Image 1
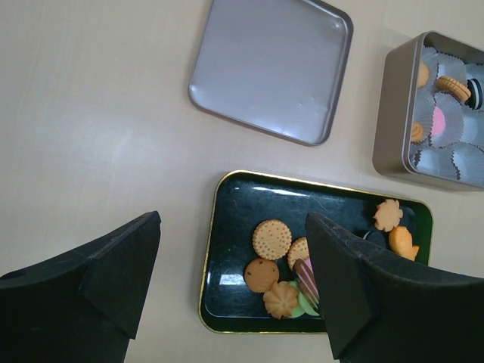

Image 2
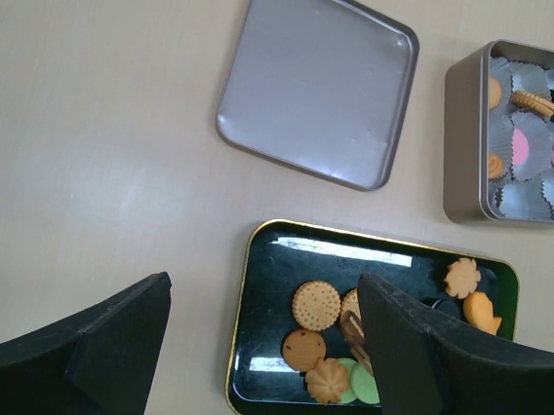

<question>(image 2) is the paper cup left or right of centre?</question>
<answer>right</answer>
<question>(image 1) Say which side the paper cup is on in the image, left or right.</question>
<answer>right</answer>
